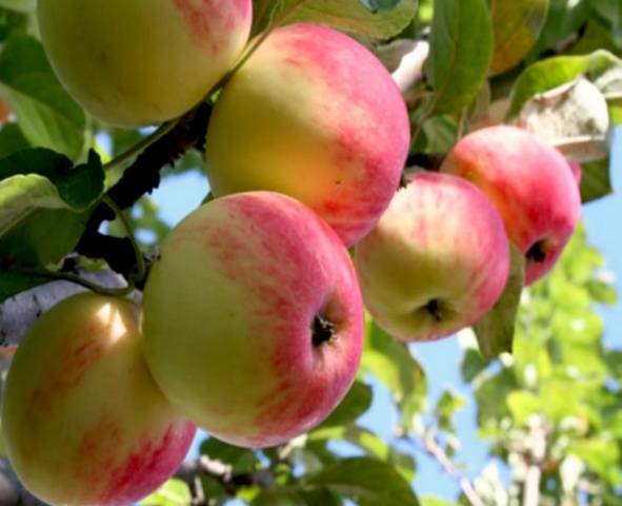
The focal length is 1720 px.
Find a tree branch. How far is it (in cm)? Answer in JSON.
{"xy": [139, 188], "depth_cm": 52.3}
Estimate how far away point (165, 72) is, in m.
0.49
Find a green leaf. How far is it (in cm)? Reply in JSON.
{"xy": [503, 312], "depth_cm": 62.8}
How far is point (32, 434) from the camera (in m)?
0.49
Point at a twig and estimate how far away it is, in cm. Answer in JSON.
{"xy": [223, 474], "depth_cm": 77.7}
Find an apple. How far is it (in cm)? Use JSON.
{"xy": [253, 318], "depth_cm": 46.4}
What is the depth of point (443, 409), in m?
1.03
